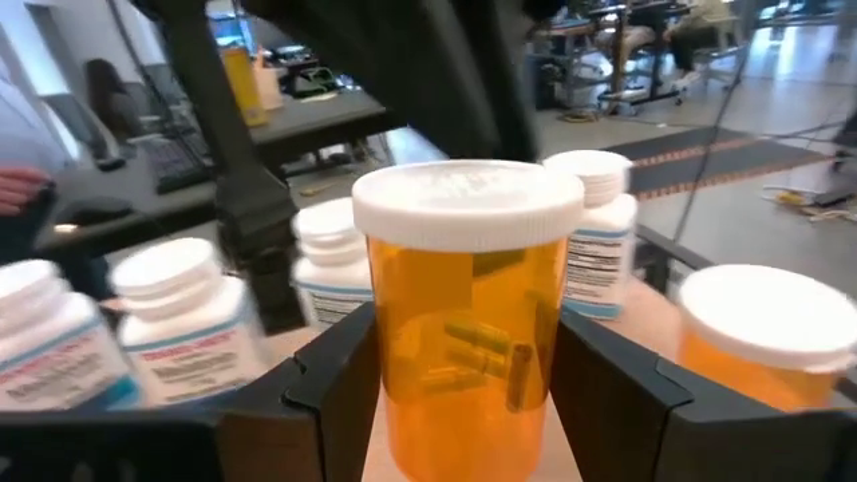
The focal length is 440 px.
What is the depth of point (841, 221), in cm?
206.4
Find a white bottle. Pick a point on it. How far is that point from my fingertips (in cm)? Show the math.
Where the fingertips would meet: pixel (465, 317), depth ≈ 10.9 cm
White bottle: pixel (603, 243), depth ≈ 22.6 cm
Forward = object depth - fingertip depth = 22.6 - 10.9 = 11.7 cm
Right of the fingertips ≈ 8.3 cm
Down from the fingertips ≈ -1.9 cm
Total distance = sqrt(forward^2 + right^2 + down^2) = sqrt(11.7^2 + 8.3^2 + (-1.9)^2) = 14.5 cm
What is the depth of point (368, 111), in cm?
93.5
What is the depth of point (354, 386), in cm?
7.7
